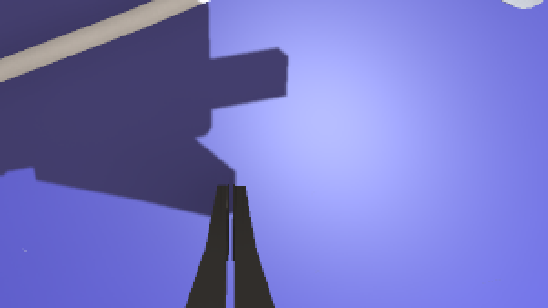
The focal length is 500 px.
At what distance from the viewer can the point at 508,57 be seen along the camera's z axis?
0.546ft

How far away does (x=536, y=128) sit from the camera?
185 millimetres

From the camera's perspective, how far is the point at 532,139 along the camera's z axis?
0.615 feet

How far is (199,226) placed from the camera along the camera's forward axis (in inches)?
6.63
